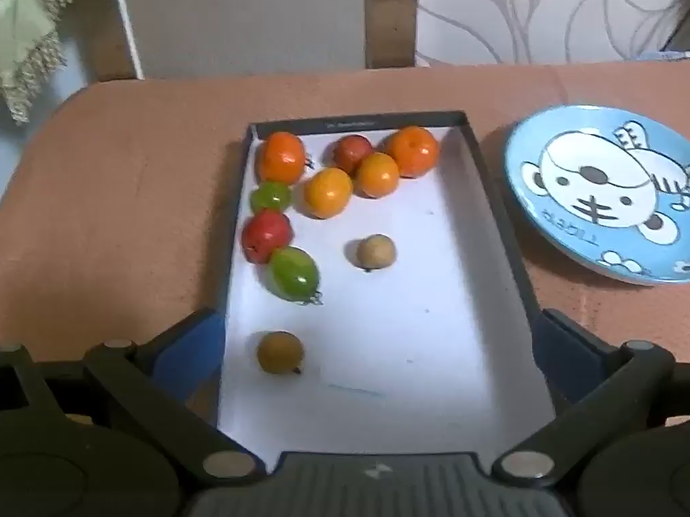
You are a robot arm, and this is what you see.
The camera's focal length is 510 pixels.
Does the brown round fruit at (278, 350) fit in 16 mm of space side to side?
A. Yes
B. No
B.
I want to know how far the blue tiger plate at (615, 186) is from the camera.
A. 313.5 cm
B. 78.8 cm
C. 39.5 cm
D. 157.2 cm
C.
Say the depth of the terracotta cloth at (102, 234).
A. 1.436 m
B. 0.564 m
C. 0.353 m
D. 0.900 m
C.
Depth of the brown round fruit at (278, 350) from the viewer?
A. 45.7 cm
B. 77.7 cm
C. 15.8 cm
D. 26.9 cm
D.
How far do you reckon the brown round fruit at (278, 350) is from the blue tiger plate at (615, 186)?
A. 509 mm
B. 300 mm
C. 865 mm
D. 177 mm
B.
